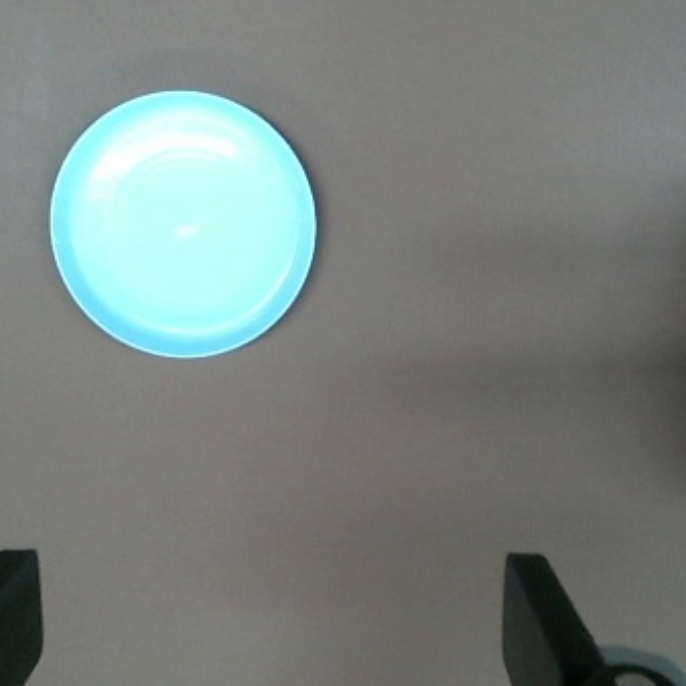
1. Hey, how wide's the blue plate? Reply in plain English.
In reality, the blue plate is 18.8 centimeters wide.
2. What's the range from the camera to the blue plate? Reply in plain English.
The camera is separated from the blue plate by 55.8 centimeters.
